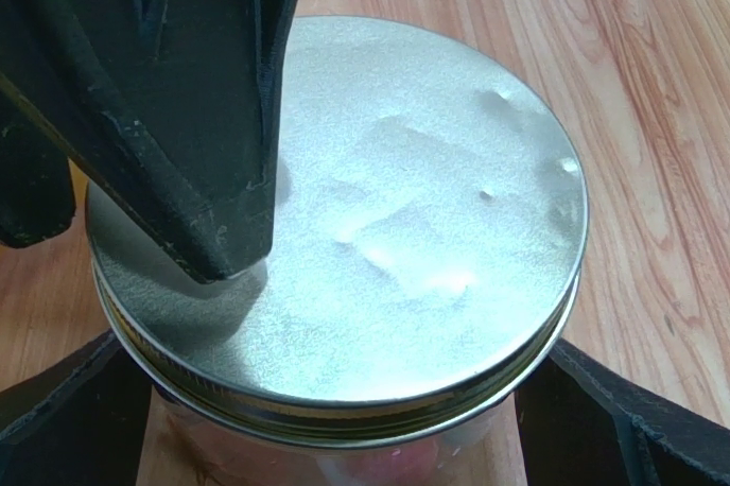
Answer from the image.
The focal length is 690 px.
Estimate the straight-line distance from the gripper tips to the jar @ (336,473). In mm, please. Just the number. 40
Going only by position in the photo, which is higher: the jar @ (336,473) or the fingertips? the fingertips
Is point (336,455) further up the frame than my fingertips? no
